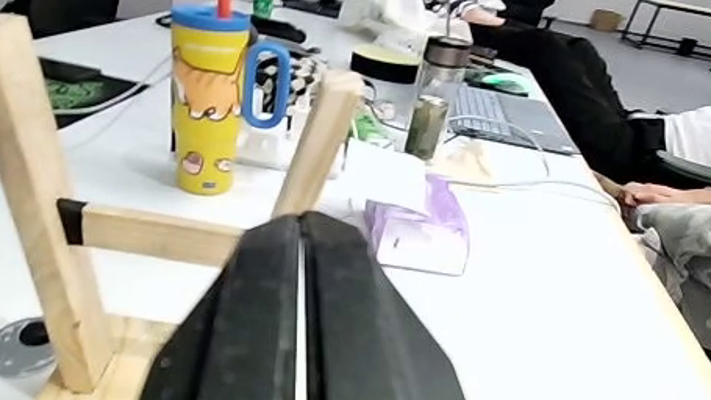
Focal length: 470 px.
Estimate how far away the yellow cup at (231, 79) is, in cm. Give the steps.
Physical size: about 19.9 cm
Endpoints: (231, 17), (231, 186)
Size in the image = 186 - 17 = 169 px
Depth = focal length * physical size / size in the image = 470 * 19.9 / 169 = 55.3 cm
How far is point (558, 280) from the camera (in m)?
0.51
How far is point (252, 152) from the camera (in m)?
0.64
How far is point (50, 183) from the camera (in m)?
0.23
